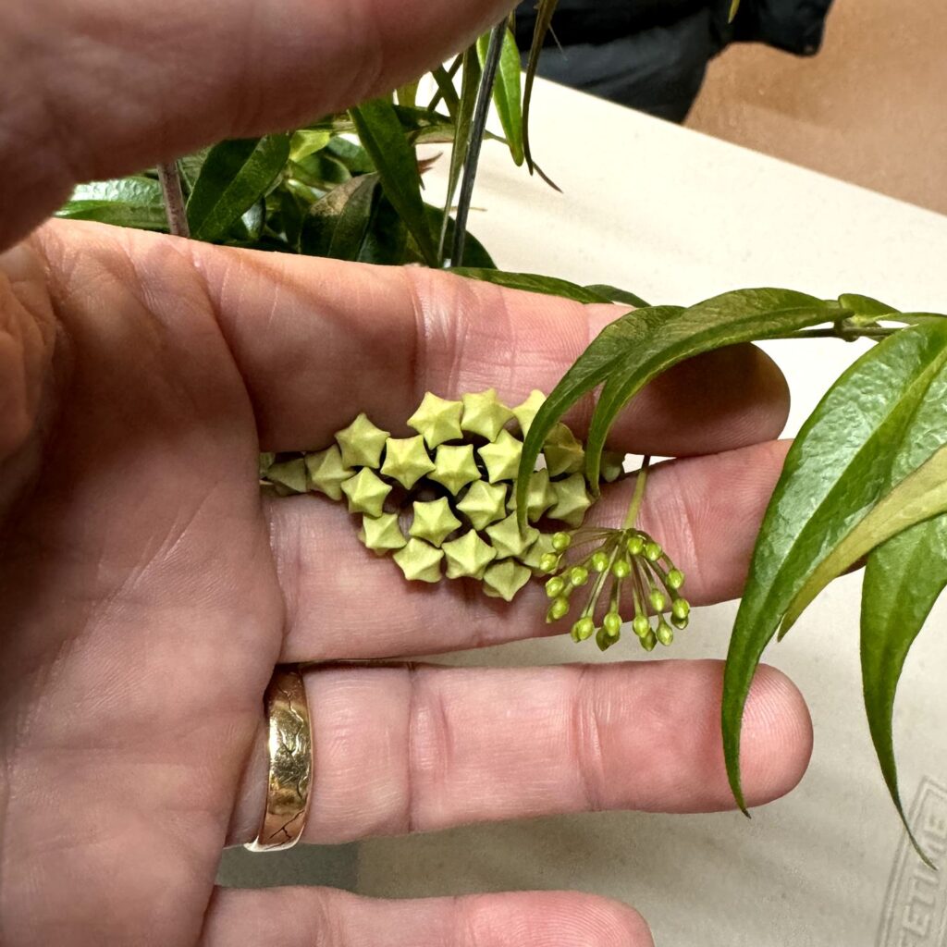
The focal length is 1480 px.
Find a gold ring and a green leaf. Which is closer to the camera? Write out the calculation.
Gold ring: pixel (286, 762), depth ~ 18.2 cm
Green leaf: pixel (699, 340), depth ~ 14.7 cm
Compare the depths: 14.7 < 18.2
Answer: green leaf
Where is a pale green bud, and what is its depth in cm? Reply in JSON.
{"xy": [437, 421], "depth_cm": 17.4}
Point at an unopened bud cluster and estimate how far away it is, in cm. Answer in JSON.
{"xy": [450, 487], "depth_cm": 17.6}
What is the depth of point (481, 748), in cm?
19.0
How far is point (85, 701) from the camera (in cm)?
16.6
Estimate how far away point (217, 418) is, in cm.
17.1
